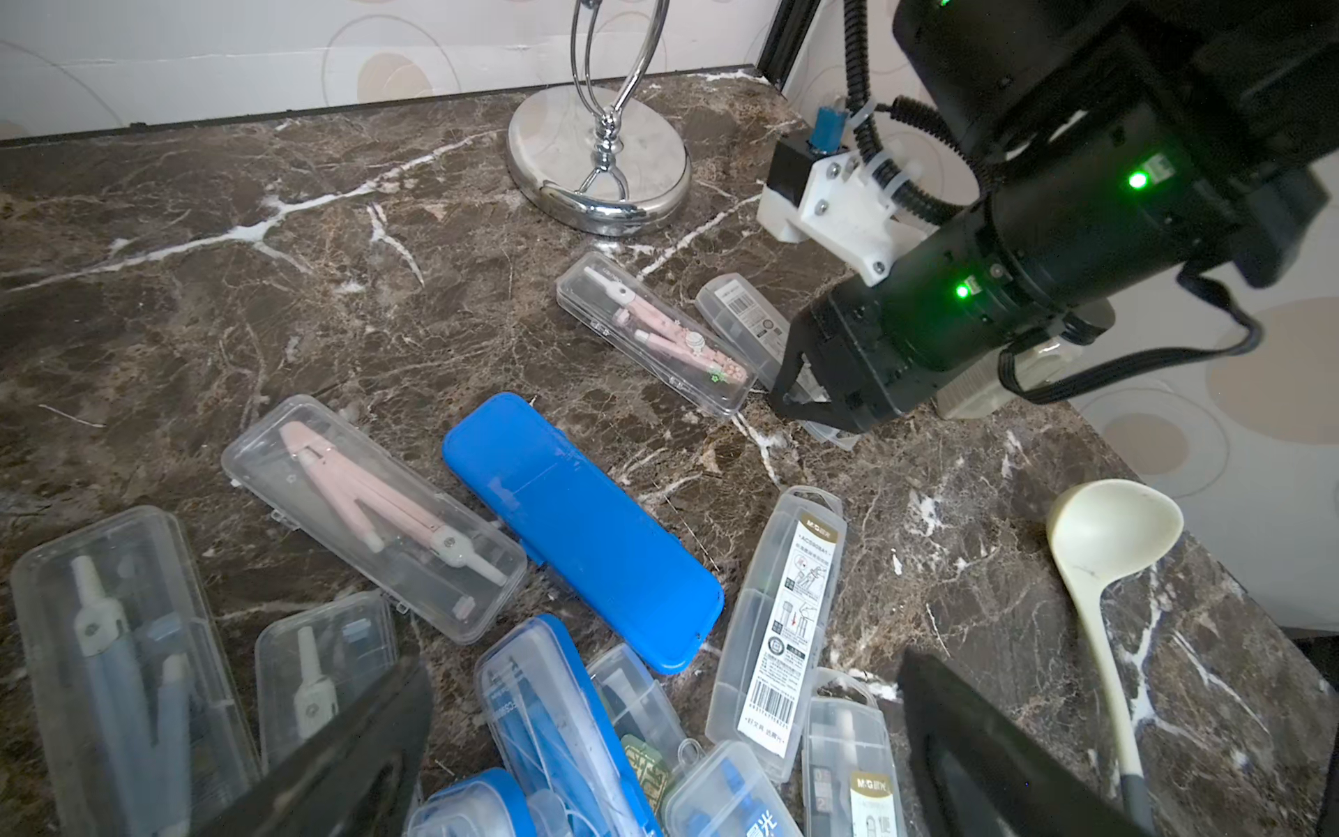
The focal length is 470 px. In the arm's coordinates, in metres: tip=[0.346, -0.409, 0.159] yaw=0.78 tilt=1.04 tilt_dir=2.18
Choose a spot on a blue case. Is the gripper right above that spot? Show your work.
Blue case: pixel (579, 529)
Where the gripper would land: (593, 702)
Error right in the image ~ -0.007 m
Error up in the image ~ 0.069 m
Image right, in the arm's axes = (cos(yaw), sin(yaw)) = (cos(0.78), sin(0.78)) = (0.711, 0.703)
Image up, in the arm's axes = (-sin(yaw), cos(yaw)) = (-0.703, 0.711)
Move = error right * image right + error up * image up = -0.007 * (0.711, 0.703) + 0.069 * (-0.703, 0.711) = (-0.053, 0.044) m
New position = tip + move = (0.346, -0.409) + (-0.053, 0.044) = (0.293, -0.365) m
Length of the move = sqrt((-0.053)**2 + 0.044**2) = 0.069 m
Lined up (within 0.02 m)? 0.069 >= 0.02, so no
